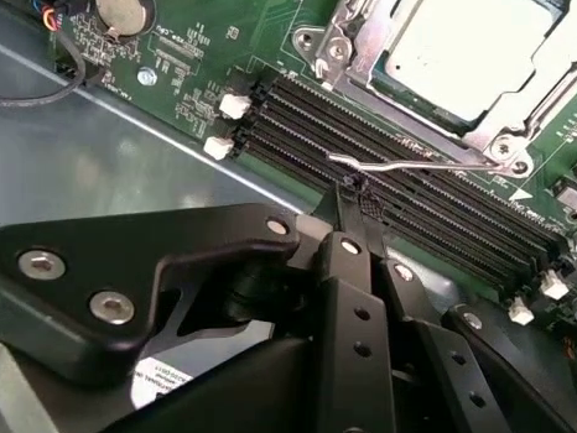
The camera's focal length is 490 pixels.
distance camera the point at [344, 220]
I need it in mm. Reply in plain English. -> From the lens, the point at [344, 220] is about 136 mm away.
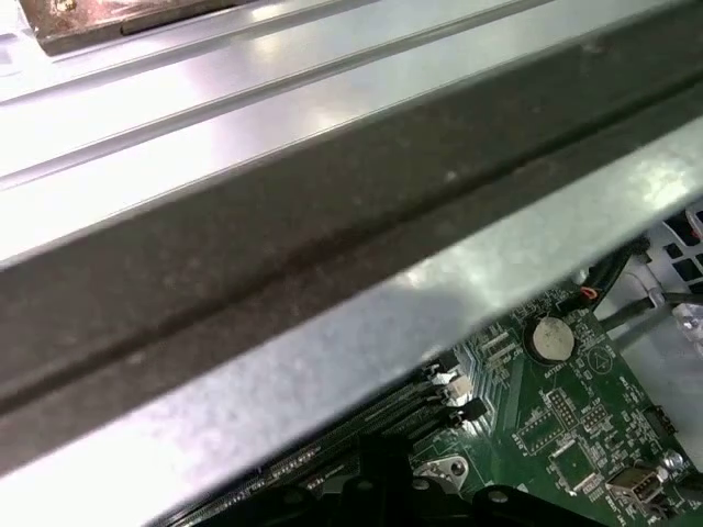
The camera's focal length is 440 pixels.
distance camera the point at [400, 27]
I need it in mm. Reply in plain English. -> From the lens, the point at [400, 27] is about 263 mm away.
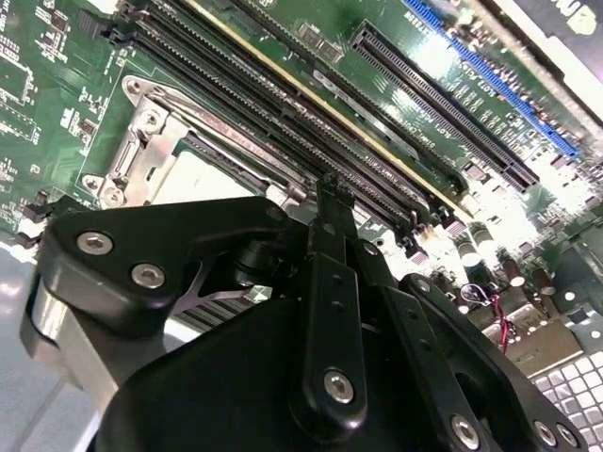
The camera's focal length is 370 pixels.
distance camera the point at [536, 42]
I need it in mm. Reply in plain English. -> From the lens, the point at [536, 42] is about 64 mm away.
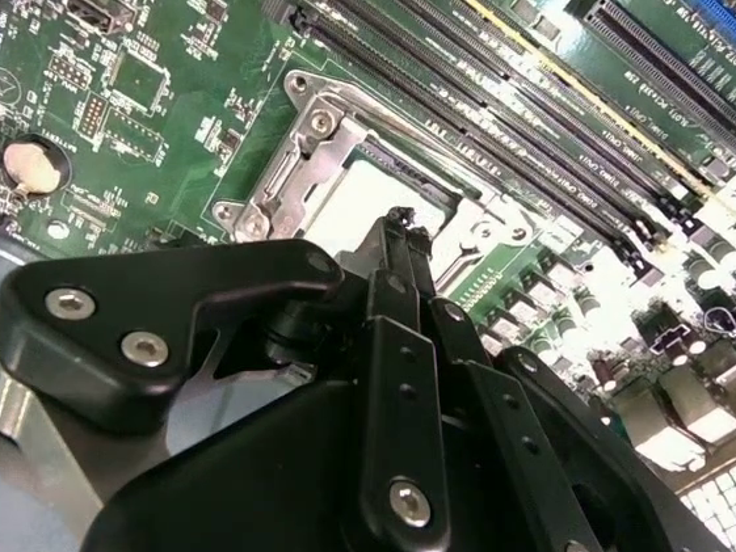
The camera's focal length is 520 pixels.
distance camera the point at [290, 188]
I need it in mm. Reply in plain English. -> From the lens, the point at [290, 188] is about 181 mm away.
